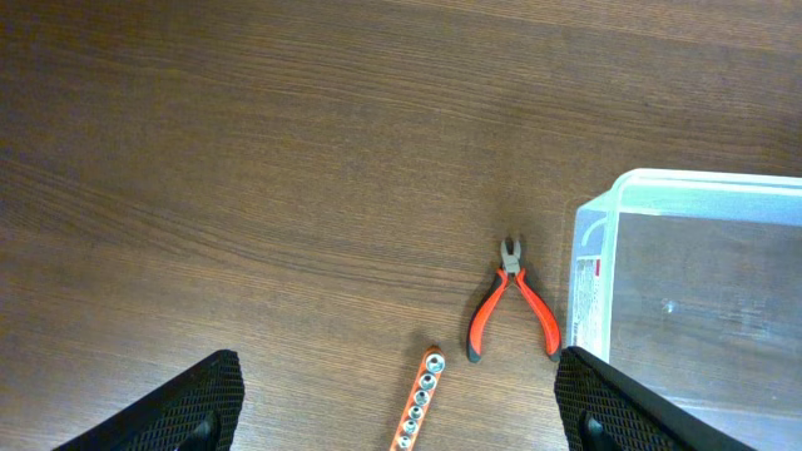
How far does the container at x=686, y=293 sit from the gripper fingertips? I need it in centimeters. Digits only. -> 35.9
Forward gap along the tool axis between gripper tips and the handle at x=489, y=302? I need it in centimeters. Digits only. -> 21.5
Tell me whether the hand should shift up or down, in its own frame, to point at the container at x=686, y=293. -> down
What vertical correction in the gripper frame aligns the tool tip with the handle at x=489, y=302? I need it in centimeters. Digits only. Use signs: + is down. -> 14.1
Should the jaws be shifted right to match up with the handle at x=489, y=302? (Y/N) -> Y
